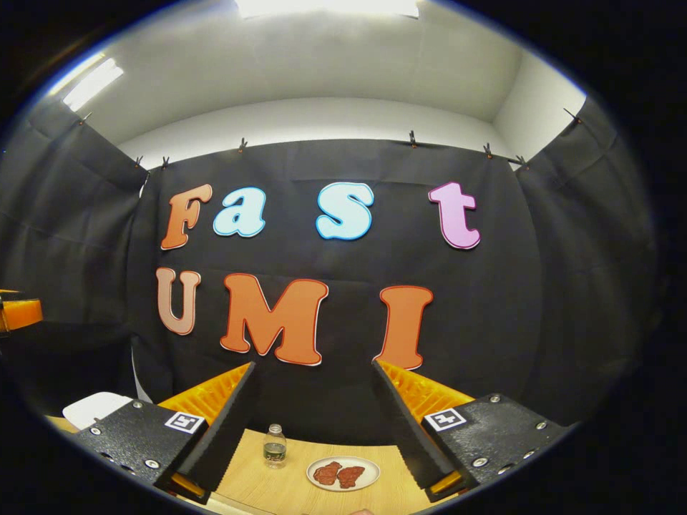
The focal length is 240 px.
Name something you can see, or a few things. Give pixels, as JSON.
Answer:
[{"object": "small glass bottle", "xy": [274, 446]}, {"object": "wooden table", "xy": [253, 479]}, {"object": "rice cooker", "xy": [93, 408]}]

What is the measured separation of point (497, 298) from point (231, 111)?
2.149m

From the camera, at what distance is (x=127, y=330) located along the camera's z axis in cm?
66.8

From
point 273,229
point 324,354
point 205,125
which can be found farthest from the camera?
point 205,125

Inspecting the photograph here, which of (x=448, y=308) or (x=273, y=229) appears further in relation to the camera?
(x=273, y=229)

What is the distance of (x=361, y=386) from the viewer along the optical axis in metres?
0.606

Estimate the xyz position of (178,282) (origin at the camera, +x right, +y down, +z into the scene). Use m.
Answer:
(-0.648, 0.110, 0.733)

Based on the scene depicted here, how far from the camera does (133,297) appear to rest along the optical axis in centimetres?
69.0

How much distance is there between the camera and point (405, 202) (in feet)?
2.494

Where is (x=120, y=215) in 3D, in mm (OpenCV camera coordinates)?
(-1084, -252, 708)

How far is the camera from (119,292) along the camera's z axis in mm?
674

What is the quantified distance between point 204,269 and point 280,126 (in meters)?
1.256

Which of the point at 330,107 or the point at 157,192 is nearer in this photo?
the point at 157,192

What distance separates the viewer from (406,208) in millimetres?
753

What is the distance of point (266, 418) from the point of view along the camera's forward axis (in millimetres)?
591

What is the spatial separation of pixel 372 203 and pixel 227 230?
54.2cm

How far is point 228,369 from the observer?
0.650 metres

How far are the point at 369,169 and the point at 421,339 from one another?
69.6 cm
